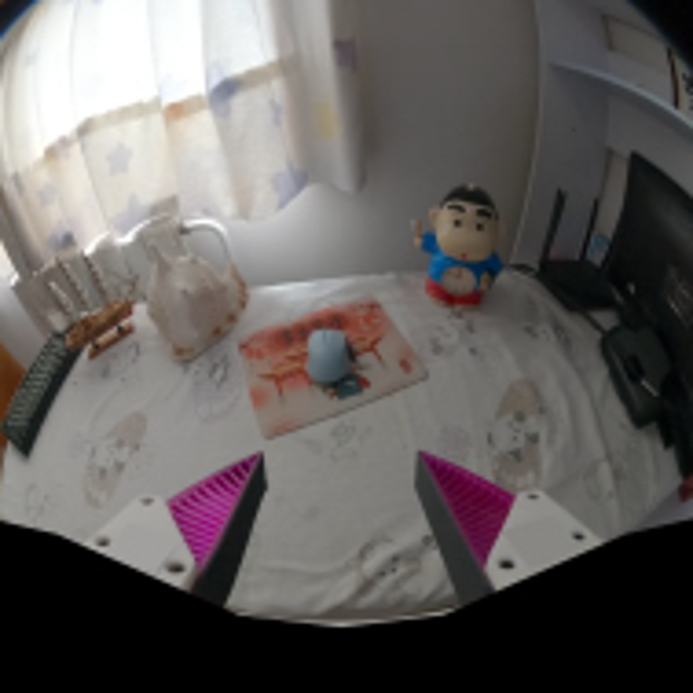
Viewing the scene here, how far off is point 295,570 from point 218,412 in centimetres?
25.6

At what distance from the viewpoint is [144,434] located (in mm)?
420

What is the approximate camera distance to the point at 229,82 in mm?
394

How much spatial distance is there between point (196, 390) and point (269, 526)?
248 millimetres

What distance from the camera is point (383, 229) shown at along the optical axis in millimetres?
793

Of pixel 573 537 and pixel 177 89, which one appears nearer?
pixel 573 537

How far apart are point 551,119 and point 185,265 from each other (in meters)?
0.887

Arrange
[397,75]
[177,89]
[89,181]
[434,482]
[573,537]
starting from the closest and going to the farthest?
[573,537] < [434,482] < [177,89] < [397,75] < [89,181]

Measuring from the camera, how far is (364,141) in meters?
0.609

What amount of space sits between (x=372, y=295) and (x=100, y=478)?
592 mm

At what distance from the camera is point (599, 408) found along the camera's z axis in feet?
1.360

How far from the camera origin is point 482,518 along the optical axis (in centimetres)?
9.0

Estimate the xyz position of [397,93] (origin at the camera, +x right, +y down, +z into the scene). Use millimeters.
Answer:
(113, -540, 520)

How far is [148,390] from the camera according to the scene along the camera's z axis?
47.3cm

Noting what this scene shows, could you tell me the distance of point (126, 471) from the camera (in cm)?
37.6

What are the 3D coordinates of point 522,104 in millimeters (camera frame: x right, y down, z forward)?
(427, -572, 501)

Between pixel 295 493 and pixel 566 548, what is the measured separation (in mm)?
363

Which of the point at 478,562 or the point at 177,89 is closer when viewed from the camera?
the point at 478,562

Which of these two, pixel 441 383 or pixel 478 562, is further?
pixel 441 383

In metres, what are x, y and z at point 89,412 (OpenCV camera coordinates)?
(-0.470, 0.127, 0.435)

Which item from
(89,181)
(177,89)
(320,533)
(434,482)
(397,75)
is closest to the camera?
(434,482)

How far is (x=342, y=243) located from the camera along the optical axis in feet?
2.696

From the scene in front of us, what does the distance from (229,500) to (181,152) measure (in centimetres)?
68.5
